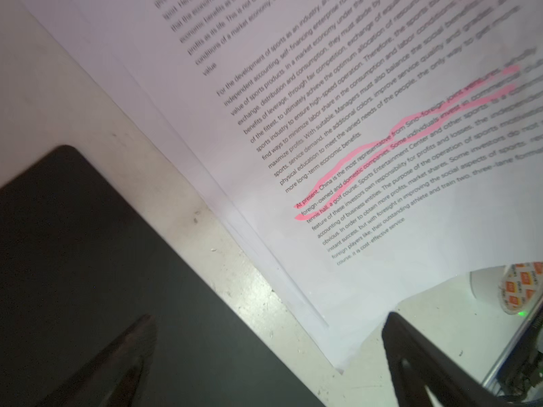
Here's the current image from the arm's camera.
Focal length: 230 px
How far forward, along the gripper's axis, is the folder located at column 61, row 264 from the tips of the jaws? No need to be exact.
The folder located at column 61, row 264 is 3 centimeters ahead.
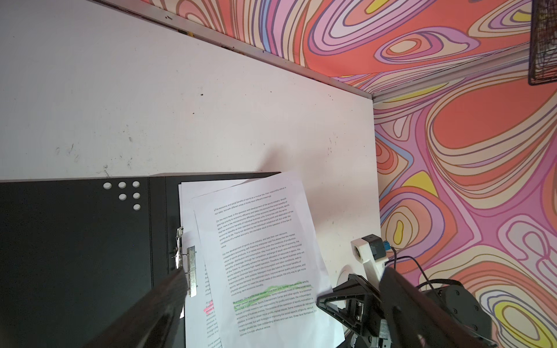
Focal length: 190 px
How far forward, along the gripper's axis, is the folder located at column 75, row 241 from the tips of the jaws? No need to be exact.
The folder located at column 75, row 241 is 11 centimeters ahead.
